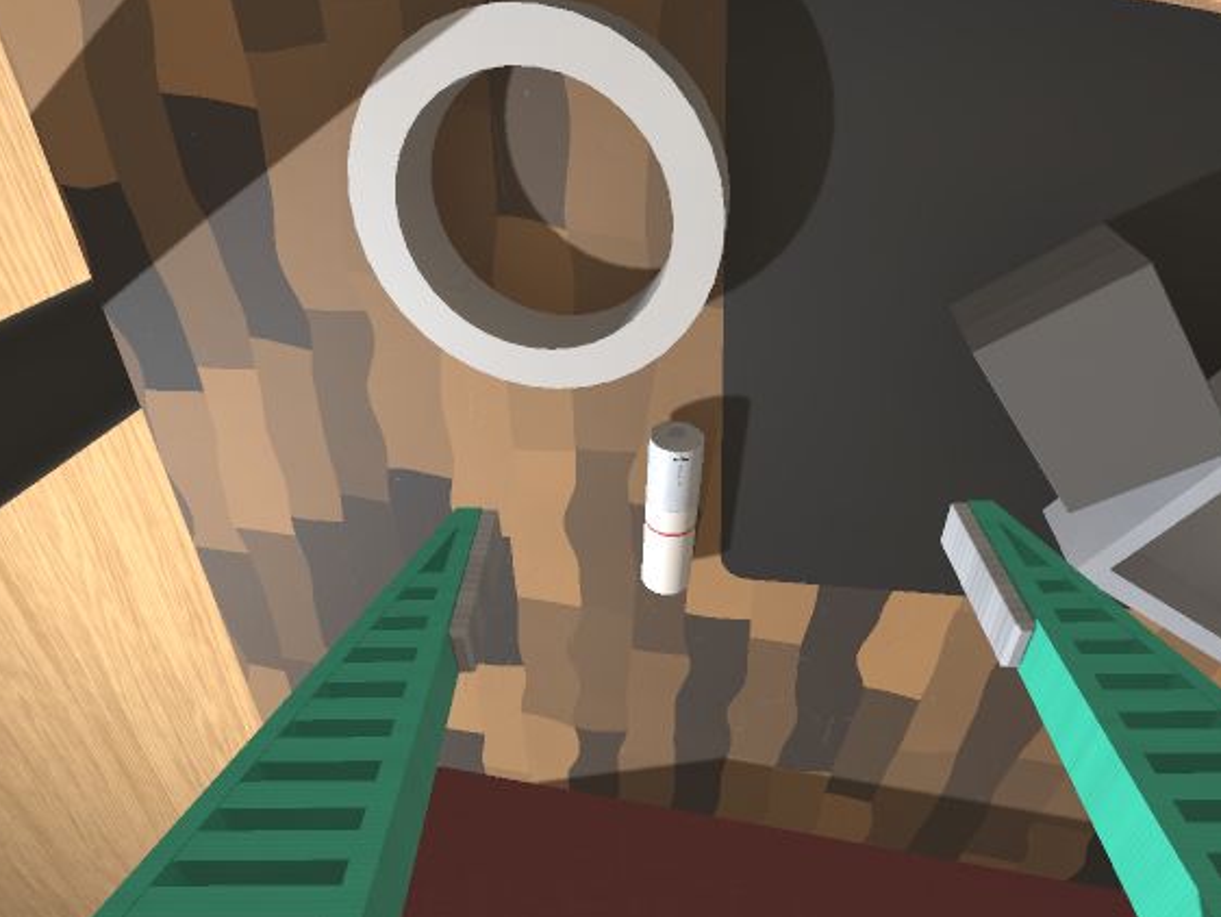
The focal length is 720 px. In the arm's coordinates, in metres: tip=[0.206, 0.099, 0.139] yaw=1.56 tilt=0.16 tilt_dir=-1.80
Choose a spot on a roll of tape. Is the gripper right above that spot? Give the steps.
Roll of tape: at (424, 244)
Going straight down, the gripper lands at: (750, 235)
Gap right in the picture ≈ -0.093 m
Gap up in the picture ≈ -0.002 m
Picture right, in the arm's axes = (cos(yaw), sin(yaw)) = (cos(1.56), sin(1.56)) = (0.011, 1.000)
Picture up, in the arm's axes = (-sin(yaw), cos(yaw)) = (-1.000, 0.011)
Move = gap right × picture right + gap up × picture up = -0.093 × (0.011, 1.000) + (-0.002) × (-1.000, 0.011) = (0.001, -0.093) m
Goal = tip + move = (0.206, 0.099) + (0.001, -0.093) = (0.207, 0.006) m
Length of the move = √(0.001² + (-0.093)²) = 0.093 m
Lined up (within 0.02 m)? 0.093 ≥ 0.02, so no
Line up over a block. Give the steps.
Block: at (1096, 368)
Going straight down, the gripper lands at: (750, 235)
Gap right in the picture ≈ 0.089 m
Gap up in the picture ≈ -0.021 m
Picture right, in the arm's axes = (cos(yaw), sin(yaw)) = (cos(1.56), sin(1.56)) = (0.011, 1.000)
Picture up, in the arm's axes = (-sin(yaw), cos(yaw)) = (-1.000, 0.011)
Move = gap right × picture right + gap up × picture up = 0.089 × (0.011, 1.000) + (-0.021) × (-1.000, 0.011) = (0.022, 0.089) m
Goal = tip + move = (0.206, 0.099) + (0.022, 0.089) = (0.228, 0.188) m
Length of the move = √(0.022² + 0.089²) = 0.092 m
Lined up before moving (within 0.02 m)? 0.092 ≥ 0.02, so no
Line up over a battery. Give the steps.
Battery: at (672, 505)
Going straight down, the gripper lands at: (750, 235)
Gap right in the picture ≈ -0.020 m
Gap up in the picture ≈ -0.088 m
Picture right, in the arm's axes = (cos(yaw), sin(yaw)) = (cos(1.56), sin(1.56)) = (0.011, 1.000)
Picture up, in the arm's axes = (-sin(yaw), cos(yaw)) = (-1.000, 0.011)
Move = gap right × picture right + gap up × picture up = -0.020 × (0.011, 1.000) + (-0.088) × (-1.000, 0.011) = (0.088, -0.021) m
Goal = tip + move = (0.206, 0.099) + (0.088, -0.021) = (0.294, 0.078) m
Length of the move = √(0.088² + (-0.021)²) = 0.090 m
Lined up before moving (within 0.02 m)? 0.090 ≥ 0.02, so no
